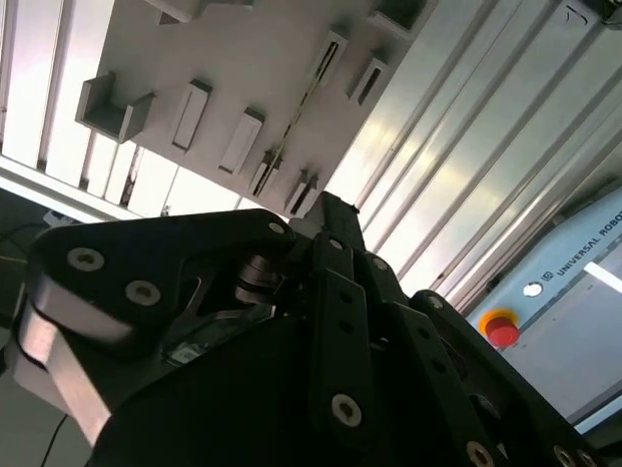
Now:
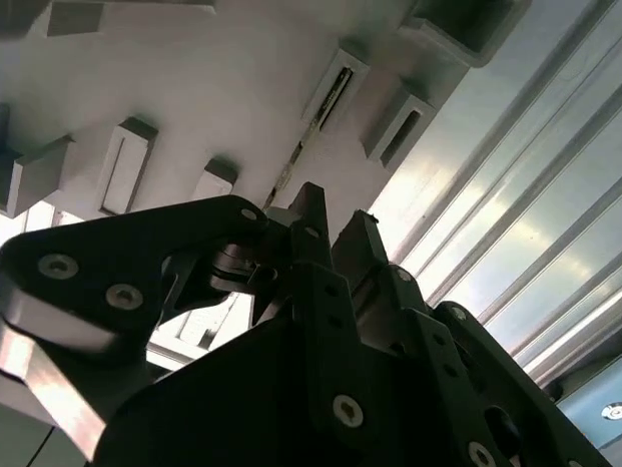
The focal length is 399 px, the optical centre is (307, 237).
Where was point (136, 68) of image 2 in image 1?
[201, 46]
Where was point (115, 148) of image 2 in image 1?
[185, 99]
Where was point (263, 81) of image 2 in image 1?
[282, 53]
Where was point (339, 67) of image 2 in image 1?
[329, 41]
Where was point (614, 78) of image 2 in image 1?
[506, 47]
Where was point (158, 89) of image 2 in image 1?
[214, 60]
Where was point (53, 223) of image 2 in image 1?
[133, 160]
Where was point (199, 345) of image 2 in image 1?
hidden
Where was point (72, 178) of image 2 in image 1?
[152, 123]
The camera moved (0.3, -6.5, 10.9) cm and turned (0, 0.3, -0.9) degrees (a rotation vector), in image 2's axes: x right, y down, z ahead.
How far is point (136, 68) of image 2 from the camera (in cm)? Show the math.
In image 1: (201, 46)
Lens distortion: small
Without the rotation = (201, 46) rotated by (0, -0.3, 0.9) degrees = (202, 44)
Disparity in x = 202 - 136 = 66 px
Pixels from centre = 202 - 307 = -105 px
Depth = (focal length * move right - pixels from centre * move ahead) / disparity = (399 * 0.3 - (-105) * 10.9) / 66 = (119.7 - (-1144.5)) / 66 = 1264.2 / 66 = 19.2 cm
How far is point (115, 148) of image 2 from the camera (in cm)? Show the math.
In image 1: (185, 99)
Lens distortion: small
Without the rotation = (185, 99) rotated by (0, -0.3, 0.9) degrees = (185, 97)
Disparity in x = 185 - 115 = 70 px
Pixels from centre = 185 - 307 = -122 px
Depth = (focal length * move right - pixels from centre * move ahead) / disparity = (399 * 0.3 - (-122) * 10.9) / 70 = (119.7 - (-1329.8)) / 70 = 1449.5 / 70 = 20.7 cm
